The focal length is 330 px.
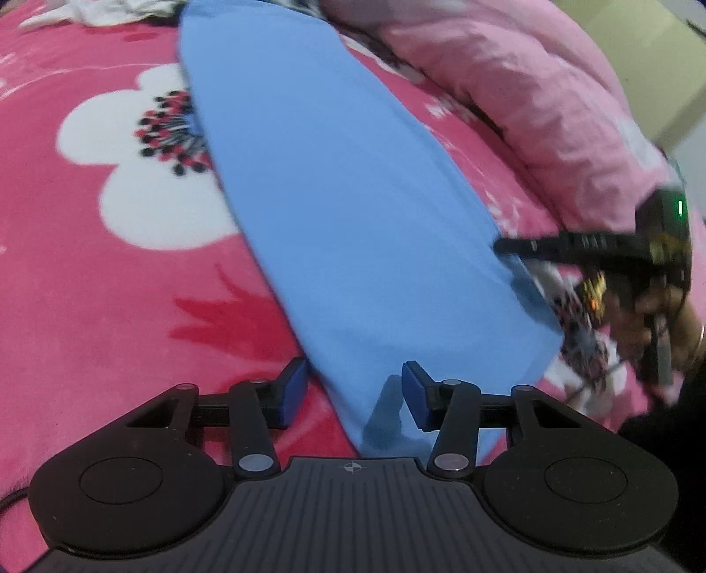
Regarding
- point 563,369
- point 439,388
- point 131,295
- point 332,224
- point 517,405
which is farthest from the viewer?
point 563,369

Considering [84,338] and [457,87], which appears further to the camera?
[457,87]

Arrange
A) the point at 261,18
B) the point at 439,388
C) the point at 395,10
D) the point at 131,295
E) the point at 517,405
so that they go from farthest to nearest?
the point at 395,10 → the point at 261,18 → the point at 131,295 → the point at 439,388 → the point at 517,405

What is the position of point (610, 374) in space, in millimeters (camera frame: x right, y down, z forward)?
(310, 103, 303)

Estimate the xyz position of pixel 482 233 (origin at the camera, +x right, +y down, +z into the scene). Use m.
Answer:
(0.113, -0.050, 0.276)

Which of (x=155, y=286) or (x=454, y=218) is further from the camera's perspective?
(x=454, y=218)

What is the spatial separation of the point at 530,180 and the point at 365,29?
1.339ft

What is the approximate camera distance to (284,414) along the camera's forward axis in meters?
0.096

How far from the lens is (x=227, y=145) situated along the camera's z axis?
0.629ft

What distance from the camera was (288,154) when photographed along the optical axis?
0.212 meters

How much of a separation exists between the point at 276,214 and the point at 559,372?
26.7cm

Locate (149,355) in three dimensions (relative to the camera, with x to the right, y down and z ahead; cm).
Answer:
(-8.8, 2.8, 12.0)

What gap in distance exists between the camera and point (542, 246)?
0.754 feet

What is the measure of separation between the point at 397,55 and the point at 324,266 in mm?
500

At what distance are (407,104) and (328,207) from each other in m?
0.276

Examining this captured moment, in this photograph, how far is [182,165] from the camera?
178mm

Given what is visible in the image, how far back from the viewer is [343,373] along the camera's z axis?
0.156m

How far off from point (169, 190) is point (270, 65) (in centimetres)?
19.4

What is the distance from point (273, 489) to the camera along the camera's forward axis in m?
0.053

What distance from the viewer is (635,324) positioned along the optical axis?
201mm

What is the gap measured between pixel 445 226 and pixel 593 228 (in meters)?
0.282

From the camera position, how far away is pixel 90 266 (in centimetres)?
12.2

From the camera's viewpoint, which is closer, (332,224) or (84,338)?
(84,338)
